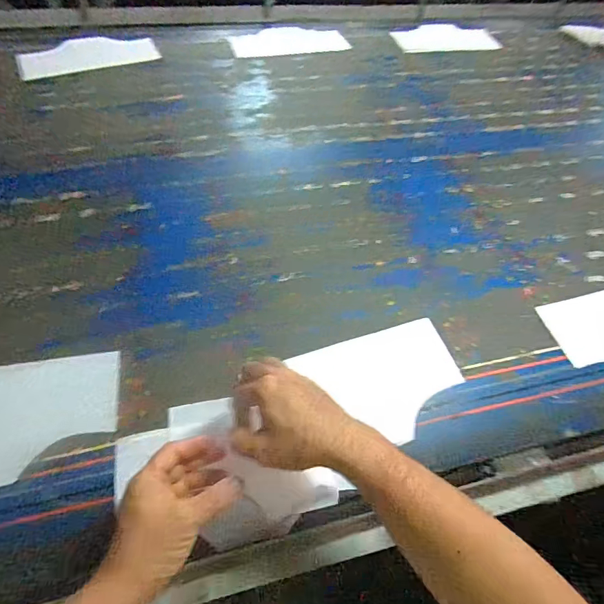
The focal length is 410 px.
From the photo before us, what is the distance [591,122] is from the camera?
41.32 inches

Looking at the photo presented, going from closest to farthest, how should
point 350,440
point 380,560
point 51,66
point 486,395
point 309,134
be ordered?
1. point 350,440
2. point 380,560
3. point 486,395
4. point 309,134
5. point 51,66

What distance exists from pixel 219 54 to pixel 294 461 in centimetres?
104.8

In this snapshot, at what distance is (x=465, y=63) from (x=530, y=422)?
101.0 cm

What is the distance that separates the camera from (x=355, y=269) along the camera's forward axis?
0.697m

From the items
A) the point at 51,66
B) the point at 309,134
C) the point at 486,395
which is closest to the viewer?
the point at 486,395

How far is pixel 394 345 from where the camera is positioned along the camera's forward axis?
0.629 meters

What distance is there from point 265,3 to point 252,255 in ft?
3.189

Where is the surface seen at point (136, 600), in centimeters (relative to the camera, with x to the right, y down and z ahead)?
(-13.6, 24.5, 34.0)

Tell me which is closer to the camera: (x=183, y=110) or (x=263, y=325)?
(x=263, y=325)

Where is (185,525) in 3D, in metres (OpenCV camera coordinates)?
(-0.102, 0.197, 0.365)

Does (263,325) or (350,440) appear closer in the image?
(350,440)

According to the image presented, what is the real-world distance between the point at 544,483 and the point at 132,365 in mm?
582

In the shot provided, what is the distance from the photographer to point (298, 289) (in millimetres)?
663

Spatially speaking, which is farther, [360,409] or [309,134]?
[309,134]

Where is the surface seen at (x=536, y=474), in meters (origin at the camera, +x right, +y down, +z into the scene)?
(0.316, 0.233, 0.560)

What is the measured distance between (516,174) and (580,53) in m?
0.834

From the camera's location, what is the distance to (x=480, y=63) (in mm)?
1175

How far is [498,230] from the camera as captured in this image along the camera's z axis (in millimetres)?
780

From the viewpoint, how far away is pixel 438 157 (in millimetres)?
886

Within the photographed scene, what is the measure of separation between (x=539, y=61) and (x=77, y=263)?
143.5 cm

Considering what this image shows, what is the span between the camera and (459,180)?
0.848 m

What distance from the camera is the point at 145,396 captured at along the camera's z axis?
1.823 ft
